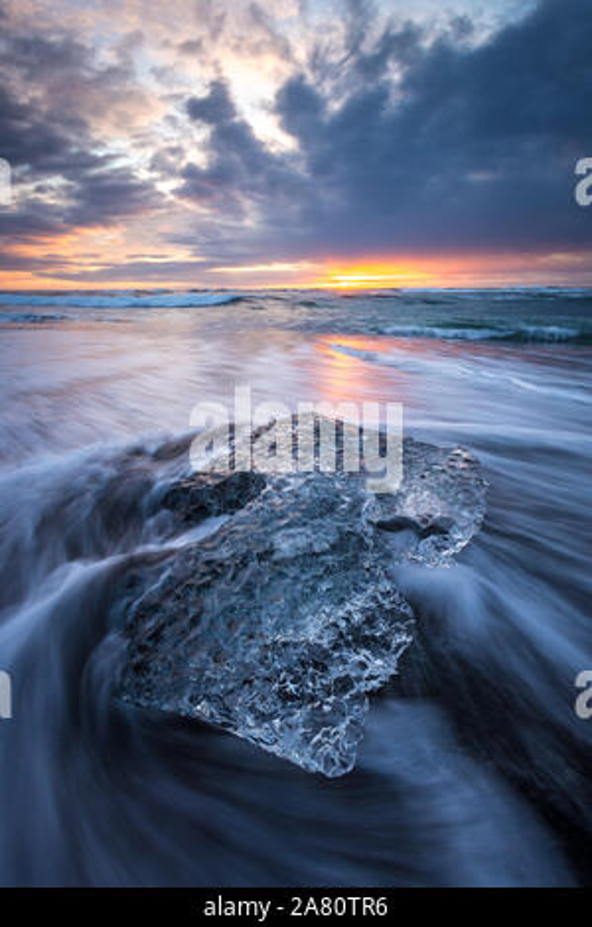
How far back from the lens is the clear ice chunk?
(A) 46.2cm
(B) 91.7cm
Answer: (B) 91.7cm
